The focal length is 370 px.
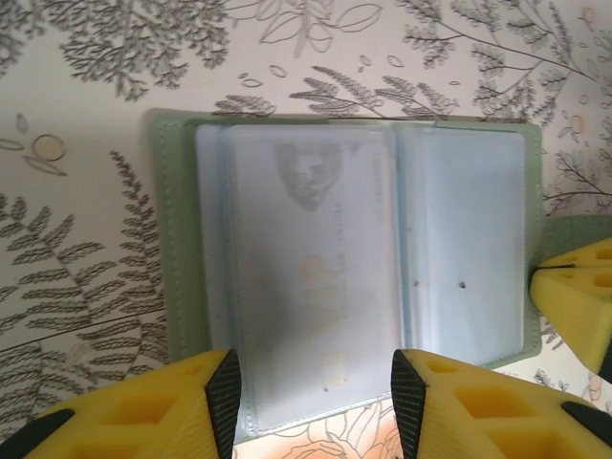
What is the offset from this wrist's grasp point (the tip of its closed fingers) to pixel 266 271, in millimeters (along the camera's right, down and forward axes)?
(-15, -22, 20)

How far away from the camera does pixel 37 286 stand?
10.1cm

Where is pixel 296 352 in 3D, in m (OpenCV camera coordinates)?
(-0.004, 0.039, 0.118)

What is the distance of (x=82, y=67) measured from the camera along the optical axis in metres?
0.103

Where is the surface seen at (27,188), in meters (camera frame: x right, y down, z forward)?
(-0.076, -0.011, 0.099)

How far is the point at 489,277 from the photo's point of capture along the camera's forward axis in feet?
0.497

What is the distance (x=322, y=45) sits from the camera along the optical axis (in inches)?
5.13

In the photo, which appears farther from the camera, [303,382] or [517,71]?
[517,71]

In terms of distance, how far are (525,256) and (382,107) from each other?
0.299 ft

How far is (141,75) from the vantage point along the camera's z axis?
0.357 ft

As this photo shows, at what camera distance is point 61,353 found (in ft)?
0.338

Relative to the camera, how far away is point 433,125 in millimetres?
147

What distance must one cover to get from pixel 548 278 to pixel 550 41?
0.365 ft

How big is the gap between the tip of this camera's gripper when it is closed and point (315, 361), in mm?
27

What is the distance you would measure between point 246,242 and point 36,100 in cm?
6.8

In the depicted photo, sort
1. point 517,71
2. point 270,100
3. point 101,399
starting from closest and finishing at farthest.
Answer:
point 101,399
point 270,100
point 517,71

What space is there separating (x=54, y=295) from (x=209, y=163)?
0.057 m

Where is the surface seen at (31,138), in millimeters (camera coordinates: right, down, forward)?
(-75, -25, 99)

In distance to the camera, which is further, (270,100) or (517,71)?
(517,71)

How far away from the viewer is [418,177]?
135mm

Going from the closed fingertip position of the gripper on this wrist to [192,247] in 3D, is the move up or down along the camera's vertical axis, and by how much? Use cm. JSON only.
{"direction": "up", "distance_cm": 2.9}

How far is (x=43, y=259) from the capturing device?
0.101m

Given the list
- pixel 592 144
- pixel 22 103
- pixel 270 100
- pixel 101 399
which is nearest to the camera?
pixel 101 399

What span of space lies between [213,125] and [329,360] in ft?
0.276

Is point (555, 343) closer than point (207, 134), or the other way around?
point (207, 134)

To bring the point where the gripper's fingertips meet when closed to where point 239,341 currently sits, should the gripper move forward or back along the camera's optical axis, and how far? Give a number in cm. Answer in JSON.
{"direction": "forward", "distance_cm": 1.9}

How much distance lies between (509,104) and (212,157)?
13.2cm
